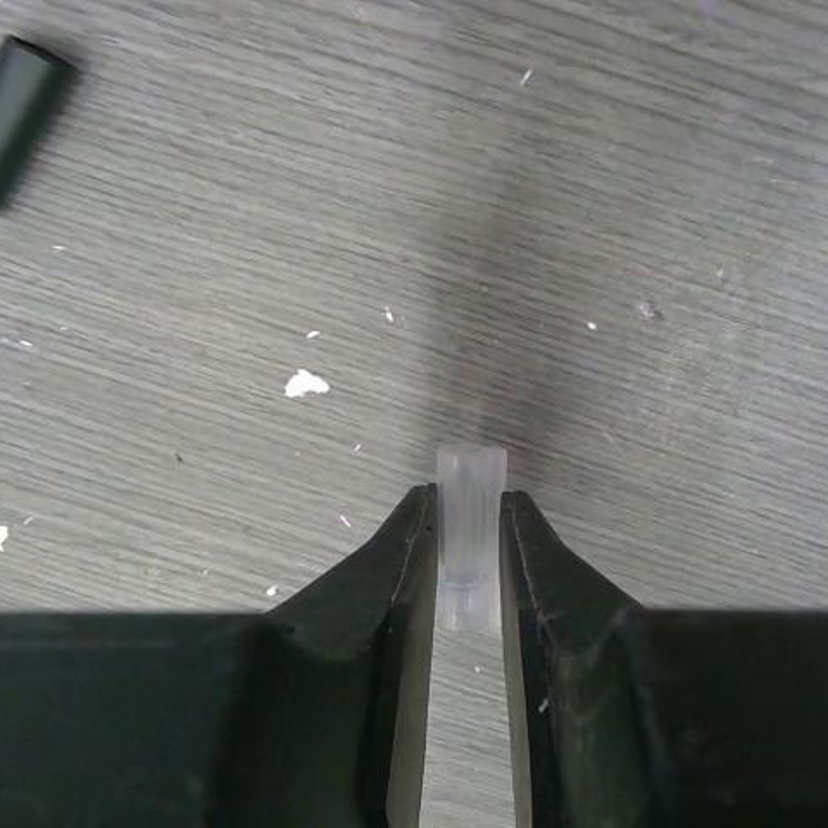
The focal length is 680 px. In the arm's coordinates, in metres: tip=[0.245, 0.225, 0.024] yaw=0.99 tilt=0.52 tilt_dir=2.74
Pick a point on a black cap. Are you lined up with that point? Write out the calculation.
Black cap: at (18, 99)
Where the gripper would land: (470, 498)
Error right in the picture ≈ -0.090 m
Error up in the picture ≈ 0.082 m
Picture right, in the arm's axes = (cos(yaw), sin(yaw)) = (cos(0.99), sin(0.99)) = (0.549, 0.836)
Picture up, in the arm's axes = (-sin(yaw), cos(yaw)) = (-0.836, 0.549)
Move = error right × picture right + error up × picture up = -0.090 × (0.549, 0.836) + 0.082 × (-0.836, 0.549) = (-0.118, -0.030) m
New position = tip + move = (0.245, 0.225) + (-0.118, -0.030) = (0.127, 0.195) m
Length of the move = √((-0.118)² + (-0.030)²) = 0.122 m
Lined up (within 0.02 m)? 0.122 ≥ 0.02, so no
